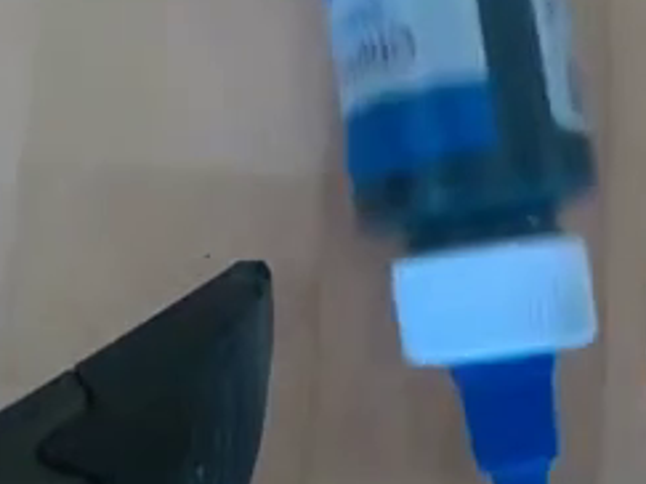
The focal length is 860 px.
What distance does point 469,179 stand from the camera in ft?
0.36

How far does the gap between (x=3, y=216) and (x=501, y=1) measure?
0.276 feet

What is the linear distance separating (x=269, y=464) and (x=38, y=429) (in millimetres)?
72

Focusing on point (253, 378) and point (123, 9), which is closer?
point (253, 378)

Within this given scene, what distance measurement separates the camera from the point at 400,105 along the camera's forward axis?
113 mm

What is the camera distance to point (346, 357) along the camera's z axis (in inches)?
5.49

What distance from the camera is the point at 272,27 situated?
0.475 ft

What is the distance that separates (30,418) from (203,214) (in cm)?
7.3

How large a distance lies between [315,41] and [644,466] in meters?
0.09

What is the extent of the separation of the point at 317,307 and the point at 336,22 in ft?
0.15

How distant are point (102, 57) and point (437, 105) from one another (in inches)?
2.43

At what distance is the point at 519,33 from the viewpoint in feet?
0.37

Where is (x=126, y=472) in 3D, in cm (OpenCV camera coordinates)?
(-1.5, 1.8, 6.9)

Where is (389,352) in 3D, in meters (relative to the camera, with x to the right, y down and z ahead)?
(0.011, 0.018, 0.140)

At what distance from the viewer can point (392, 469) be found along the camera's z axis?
13.8 centimetres

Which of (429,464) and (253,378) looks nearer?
(253,378)

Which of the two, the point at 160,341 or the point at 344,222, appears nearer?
the point at 160,341

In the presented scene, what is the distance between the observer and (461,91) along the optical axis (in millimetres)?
111

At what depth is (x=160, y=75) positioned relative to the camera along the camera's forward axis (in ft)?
0.47

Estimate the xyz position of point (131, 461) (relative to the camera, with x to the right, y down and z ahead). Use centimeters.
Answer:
(-1.5, 1.7, 7.0)

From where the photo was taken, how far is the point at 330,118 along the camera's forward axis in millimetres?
144
